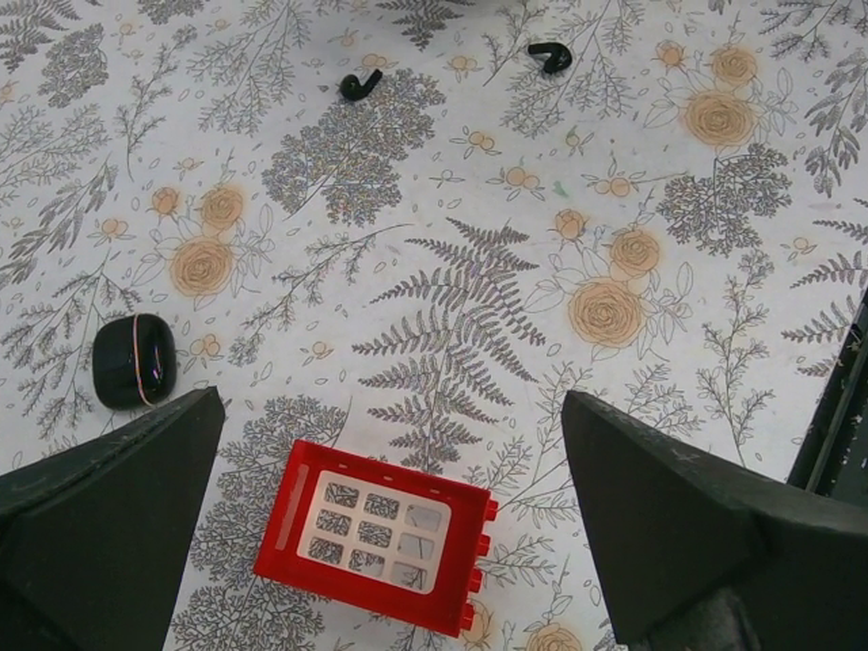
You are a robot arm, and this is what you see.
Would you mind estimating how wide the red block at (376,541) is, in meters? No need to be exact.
Roughly 0.07 m.

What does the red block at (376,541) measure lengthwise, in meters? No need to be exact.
Looks like 0.10 m.

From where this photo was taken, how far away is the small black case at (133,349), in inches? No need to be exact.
I'd estimate 12 in.

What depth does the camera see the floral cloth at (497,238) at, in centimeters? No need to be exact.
About 34 cm.

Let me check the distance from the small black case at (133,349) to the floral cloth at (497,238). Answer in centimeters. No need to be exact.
Estimated: 21 cm.

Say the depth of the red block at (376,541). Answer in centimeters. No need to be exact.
29 cm or so.

